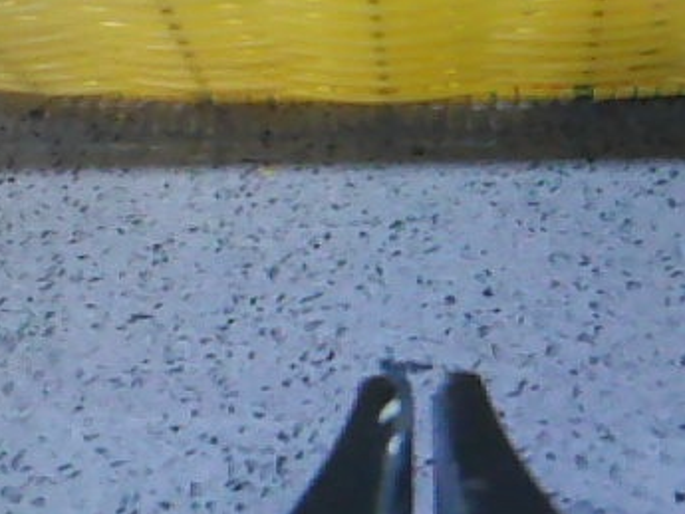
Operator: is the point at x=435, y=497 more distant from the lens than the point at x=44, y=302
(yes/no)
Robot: No
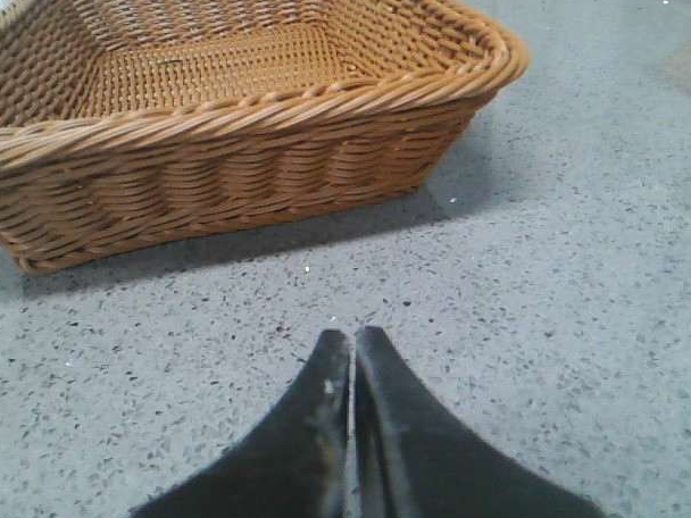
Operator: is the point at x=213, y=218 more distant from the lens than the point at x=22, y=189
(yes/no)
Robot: Yes
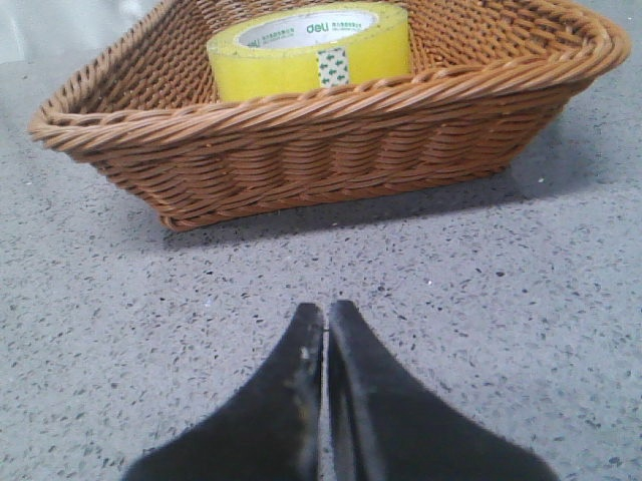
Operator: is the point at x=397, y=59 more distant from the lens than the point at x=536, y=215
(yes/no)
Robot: Yes
